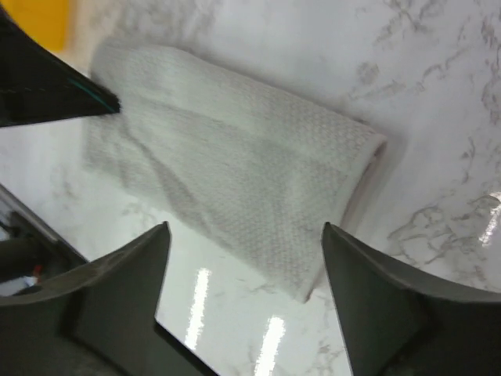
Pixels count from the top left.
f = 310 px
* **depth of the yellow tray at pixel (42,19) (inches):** 13.6
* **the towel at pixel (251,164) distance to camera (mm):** 219
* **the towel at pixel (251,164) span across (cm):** 12.7
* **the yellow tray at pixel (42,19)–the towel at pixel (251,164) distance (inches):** 12.6
